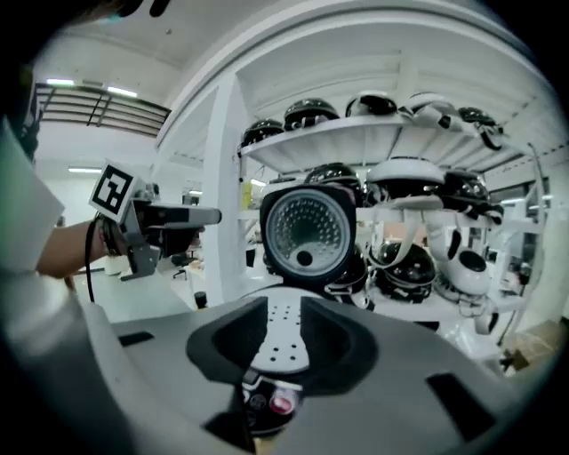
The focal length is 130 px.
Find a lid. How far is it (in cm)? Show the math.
Location: (307, 234)
Edge pixels: (261, 235), (355, 235)
Apparent size = 355 - 261 = 94 px
Real size ≈ 25.6 cm
Depth = focal length × real size / apparent size = 130 × 25.6 / 94 = 35.4 cm
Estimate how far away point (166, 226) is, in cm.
13.4
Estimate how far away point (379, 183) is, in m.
0.50
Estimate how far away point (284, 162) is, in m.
1.00
